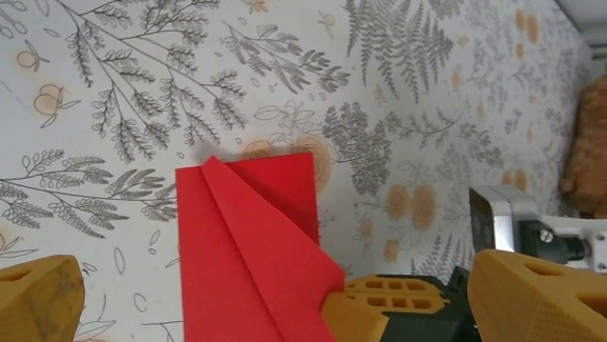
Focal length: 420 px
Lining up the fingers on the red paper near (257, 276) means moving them 0.3 inches left and 4.3 inches down.
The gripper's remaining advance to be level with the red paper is 4.1 inches.
